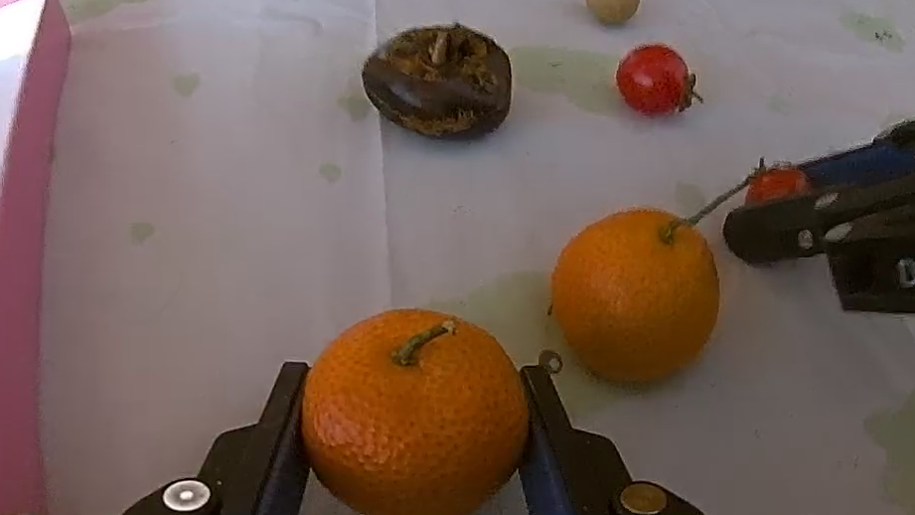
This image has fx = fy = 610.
**Question:** which one is shorter in length in real life, the red tomato at 651,80 or the dark fruit at 441,80?
**Answer:** the red tomato

**Question:** In camera-relative terms, what left/right, up/down and forward/back movement carries the red tomato at 651,80 to the position of the oval orange fruit at 413,407? A rough figure will do.
**Answer:** left: 9 centimeters, down: 8 centimeters, back: 12 centimeters

**Question:** Horizontally in the photo, is the path from the red tomato at 651,80 to the dark fruit at 441,80 to the right or to the left?
**Answer:** left

**Question:** The dark fruit at 441,80 stays put while the oval orange fruit at 413,407 is moved to it. Is that move closer to the camera or farther from the camera?
**Answer:** farther

**Question:** Say whether the dark fruit at 441,80 appears up or down from the oval orange fruit at 413,407 in the image.
**Answer:** up

